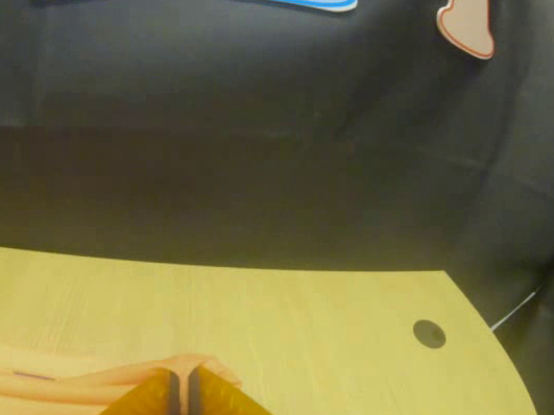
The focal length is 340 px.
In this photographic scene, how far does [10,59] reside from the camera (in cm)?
23.2

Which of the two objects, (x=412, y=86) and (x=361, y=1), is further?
(x=412, y=86)

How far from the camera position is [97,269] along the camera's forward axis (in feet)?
1.127

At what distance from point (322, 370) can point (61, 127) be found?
38.8 centimetres

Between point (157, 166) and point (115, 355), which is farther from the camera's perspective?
point (157, 166)

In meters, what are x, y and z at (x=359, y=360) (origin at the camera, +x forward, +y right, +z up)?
(0.317, 0.099, -0.177)

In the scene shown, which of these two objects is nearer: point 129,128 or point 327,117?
point 129,128

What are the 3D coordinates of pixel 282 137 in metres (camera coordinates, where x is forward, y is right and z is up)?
(0.357, 0.008, 0.086)

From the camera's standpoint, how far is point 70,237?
34.3 cm

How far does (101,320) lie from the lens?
0.908 ft

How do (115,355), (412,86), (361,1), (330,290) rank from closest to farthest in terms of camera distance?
1. (115,355)
2. (361,1)
3. (412,86)
4. (330,290)

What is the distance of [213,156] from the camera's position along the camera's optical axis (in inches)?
13.67

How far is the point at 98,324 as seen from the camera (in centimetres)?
27.2

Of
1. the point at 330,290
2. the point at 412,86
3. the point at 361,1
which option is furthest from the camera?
the point at 330,290

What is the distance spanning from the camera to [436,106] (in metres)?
0.386

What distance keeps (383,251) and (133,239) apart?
13.81 inches

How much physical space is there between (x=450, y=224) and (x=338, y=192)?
0.225 metres

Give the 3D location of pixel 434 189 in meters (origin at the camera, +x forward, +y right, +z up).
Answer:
(0.445, 0.231, 0.032)

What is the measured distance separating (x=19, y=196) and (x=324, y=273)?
0.410m

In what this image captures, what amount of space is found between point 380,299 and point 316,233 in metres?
0.137

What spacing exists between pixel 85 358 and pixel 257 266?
0.837ft

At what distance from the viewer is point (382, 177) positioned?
41.6 centimetres

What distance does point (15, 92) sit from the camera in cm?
24.9
